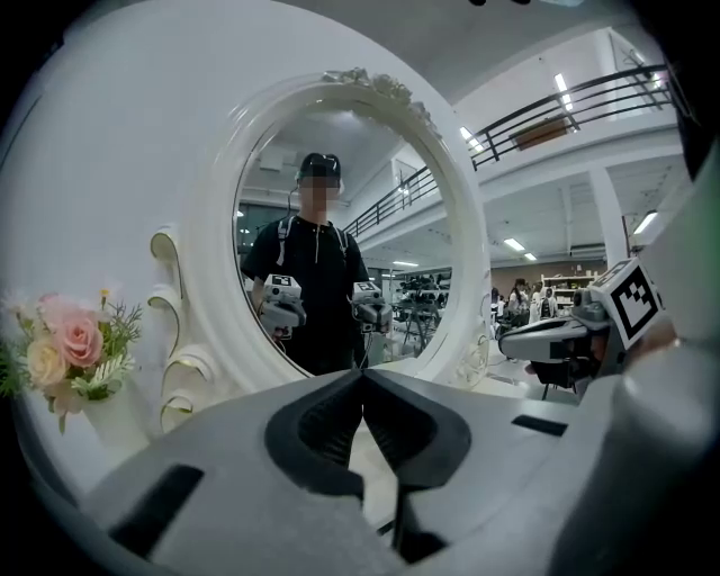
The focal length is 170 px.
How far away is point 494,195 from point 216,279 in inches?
126.19

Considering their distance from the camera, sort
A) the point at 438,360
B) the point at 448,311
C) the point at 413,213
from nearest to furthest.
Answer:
1. the point at 438,360
2. the point at 448,311
3. the point at 413,213

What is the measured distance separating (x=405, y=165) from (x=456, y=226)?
4274 millimetres

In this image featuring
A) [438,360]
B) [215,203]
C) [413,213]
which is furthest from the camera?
[413,213]

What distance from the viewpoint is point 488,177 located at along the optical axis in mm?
1970

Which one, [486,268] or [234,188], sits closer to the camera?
[234,188]

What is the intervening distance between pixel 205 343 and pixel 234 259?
3.67 inches

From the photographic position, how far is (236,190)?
0.163 meters

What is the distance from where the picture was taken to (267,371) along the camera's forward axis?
0.155m

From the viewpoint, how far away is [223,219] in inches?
5.74

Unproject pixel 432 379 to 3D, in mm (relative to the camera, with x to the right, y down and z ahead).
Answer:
(132, 171, 275)

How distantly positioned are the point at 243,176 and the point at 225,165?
0.095ft

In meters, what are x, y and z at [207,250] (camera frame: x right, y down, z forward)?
(-0.152, -0.036, 0.134)

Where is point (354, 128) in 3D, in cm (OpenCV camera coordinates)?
(-11.8, -343.8, 289.9)

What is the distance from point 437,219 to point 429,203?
38.8 centimetres

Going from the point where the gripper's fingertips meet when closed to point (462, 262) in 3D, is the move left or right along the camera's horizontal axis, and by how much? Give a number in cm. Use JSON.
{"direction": "right", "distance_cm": 24.8}

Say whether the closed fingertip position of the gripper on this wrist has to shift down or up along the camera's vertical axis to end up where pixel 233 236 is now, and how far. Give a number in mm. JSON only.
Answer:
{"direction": "up", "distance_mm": 110}

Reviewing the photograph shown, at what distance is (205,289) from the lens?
13.1 cm

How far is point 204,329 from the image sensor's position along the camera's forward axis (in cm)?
12.7

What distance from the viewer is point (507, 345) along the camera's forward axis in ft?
0.526

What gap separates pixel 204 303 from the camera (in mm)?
129

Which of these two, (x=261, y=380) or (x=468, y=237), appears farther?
(x=468, y=237)

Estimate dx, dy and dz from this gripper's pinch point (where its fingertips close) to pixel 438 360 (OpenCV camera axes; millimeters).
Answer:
(148, 95, 198)

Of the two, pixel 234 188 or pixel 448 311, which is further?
pixel 448 311

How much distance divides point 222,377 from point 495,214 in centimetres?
387.6

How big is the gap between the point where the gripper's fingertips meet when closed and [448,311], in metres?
0.334

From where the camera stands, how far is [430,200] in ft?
9.832
